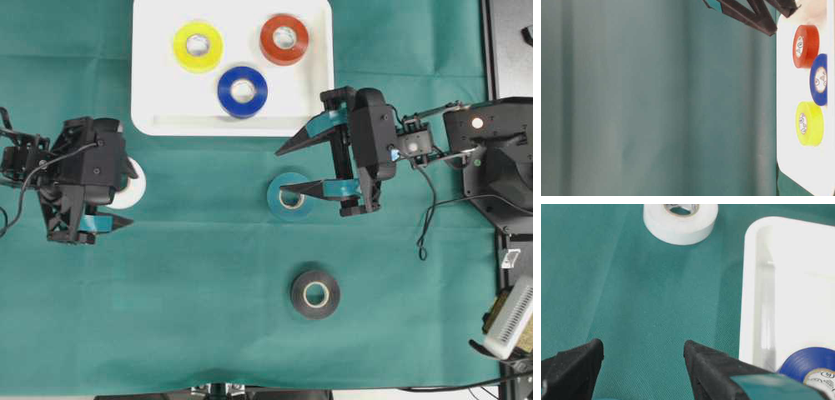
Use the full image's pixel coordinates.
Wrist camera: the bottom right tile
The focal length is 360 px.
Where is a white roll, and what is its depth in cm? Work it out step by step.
Position in the image: (680, 217)
Edge pixels: (644, 221), (714, 221)
Apparent size = 714 − 644 = 70 px
Actual size ≈ 7.0 cm
Distance from the camera = focal length × actual size ÷ apparent size = 360 × 7.0 ÷ 70 = 36.0 cm
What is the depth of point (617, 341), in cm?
30.7
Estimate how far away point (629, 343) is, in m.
0.307
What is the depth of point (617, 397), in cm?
28.4
